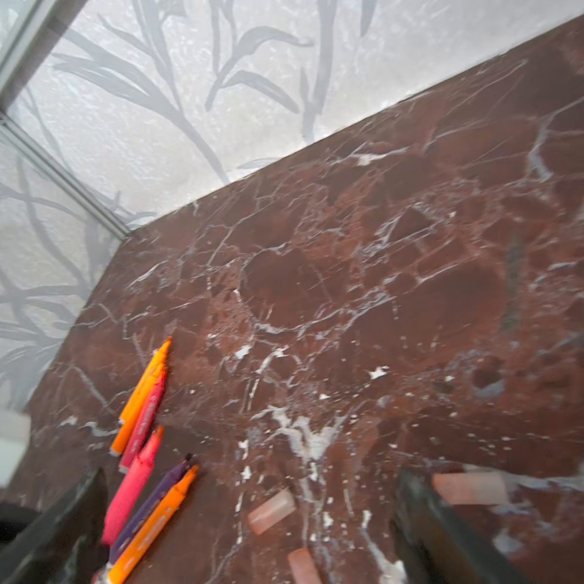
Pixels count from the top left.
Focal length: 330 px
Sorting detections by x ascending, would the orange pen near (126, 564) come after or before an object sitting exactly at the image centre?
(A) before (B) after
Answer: (A) before
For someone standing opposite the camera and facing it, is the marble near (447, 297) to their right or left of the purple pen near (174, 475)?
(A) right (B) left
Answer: (B) left
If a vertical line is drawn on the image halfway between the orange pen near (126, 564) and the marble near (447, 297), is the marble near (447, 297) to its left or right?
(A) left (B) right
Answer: (B) right
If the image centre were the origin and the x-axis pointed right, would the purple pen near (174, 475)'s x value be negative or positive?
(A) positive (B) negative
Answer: (B) negative
